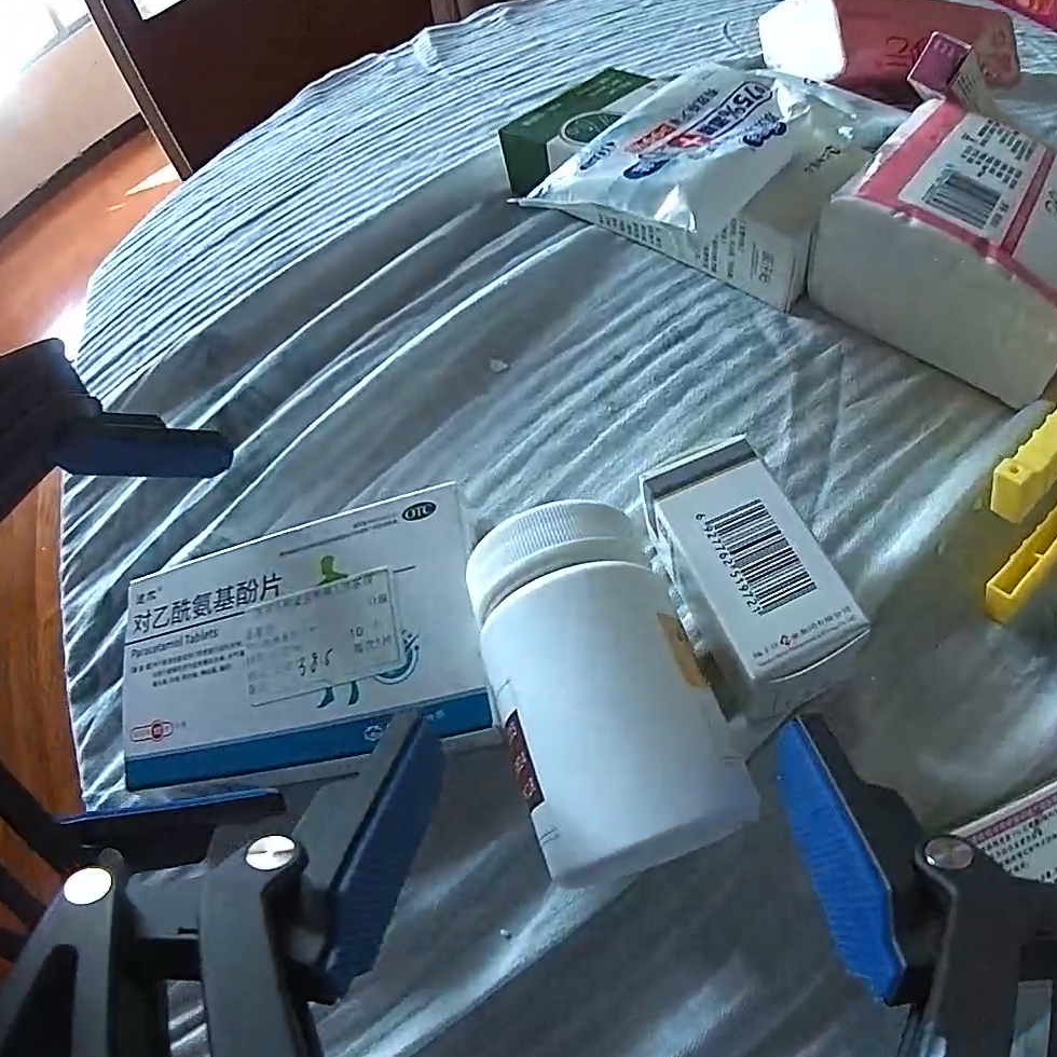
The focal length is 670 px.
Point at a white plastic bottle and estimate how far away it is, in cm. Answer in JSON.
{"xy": [618, 739], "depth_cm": 11.9}
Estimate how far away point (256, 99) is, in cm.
103.2
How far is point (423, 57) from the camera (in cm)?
37.2
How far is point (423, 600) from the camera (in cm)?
16.6
